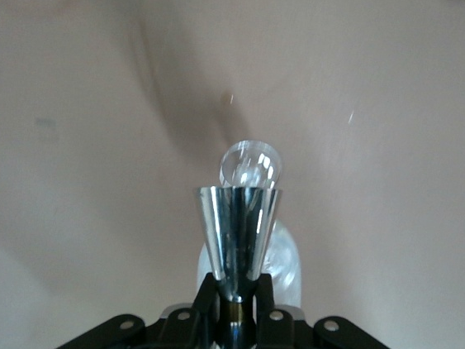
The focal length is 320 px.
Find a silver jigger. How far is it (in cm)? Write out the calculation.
Location: (237, 213)
Edge pixels: (238, 187), (238, 302)
Size in pixels = 302 - 187 = 115 px
Physical size ~ 5.0 cm
Distance = focal length * physical size / size in pixels = 320 * 5.0 / 115 = 13.9 cm
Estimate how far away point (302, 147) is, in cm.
34.5
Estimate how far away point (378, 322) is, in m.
0.526
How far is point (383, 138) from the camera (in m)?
0.340
